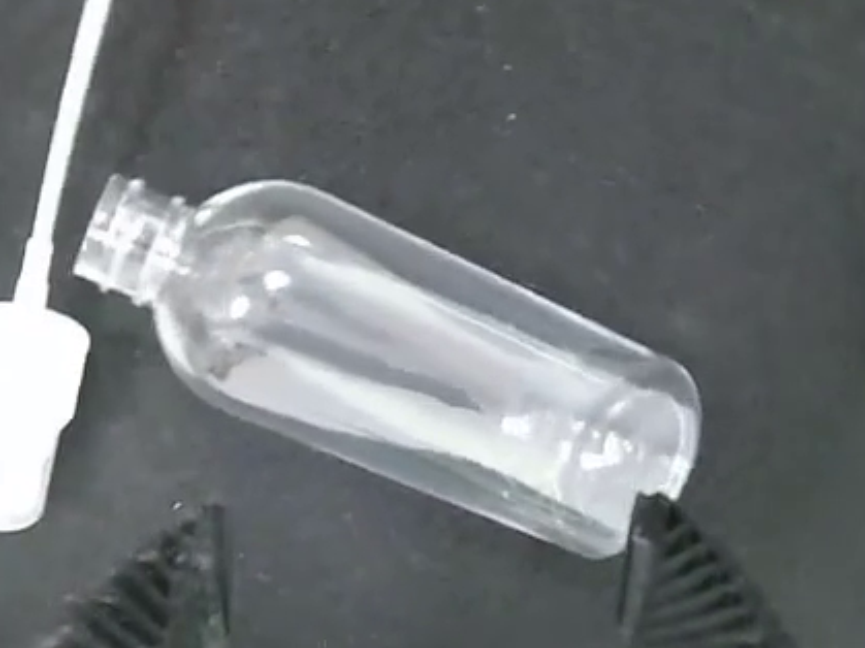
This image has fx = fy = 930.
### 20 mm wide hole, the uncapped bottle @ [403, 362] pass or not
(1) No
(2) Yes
1

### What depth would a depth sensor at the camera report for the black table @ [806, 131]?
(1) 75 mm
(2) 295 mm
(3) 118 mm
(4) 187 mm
4

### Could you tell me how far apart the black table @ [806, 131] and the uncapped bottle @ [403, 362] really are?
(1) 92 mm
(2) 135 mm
1

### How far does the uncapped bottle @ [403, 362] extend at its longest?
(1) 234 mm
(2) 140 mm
2

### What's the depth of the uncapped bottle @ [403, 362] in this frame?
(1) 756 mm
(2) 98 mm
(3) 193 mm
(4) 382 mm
3

